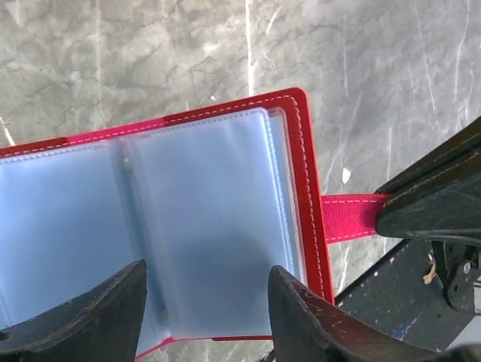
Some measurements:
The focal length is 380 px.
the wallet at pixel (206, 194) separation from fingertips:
3.1 cm
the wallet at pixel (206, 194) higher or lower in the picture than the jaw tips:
higher
